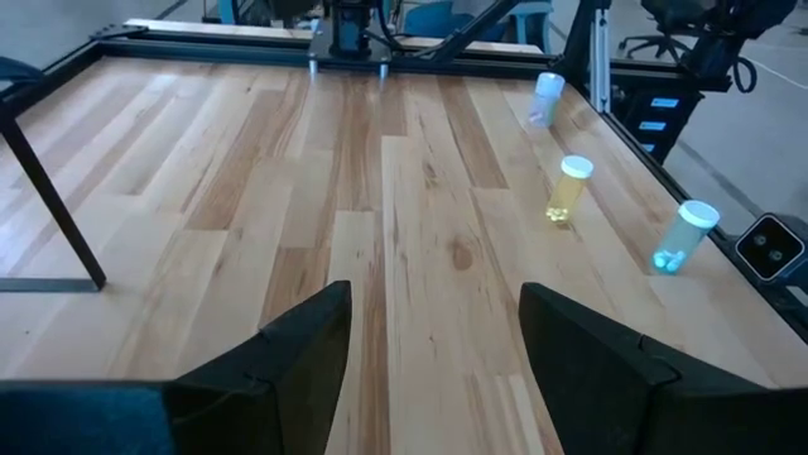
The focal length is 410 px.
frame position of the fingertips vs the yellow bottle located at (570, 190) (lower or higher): Lower
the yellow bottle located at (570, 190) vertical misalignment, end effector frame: 3.6 centimeters down
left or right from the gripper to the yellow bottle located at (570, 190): Right
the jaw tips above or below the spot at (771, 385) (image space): Above
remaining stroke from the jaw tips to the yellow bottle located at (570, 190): 26.5 centimeters
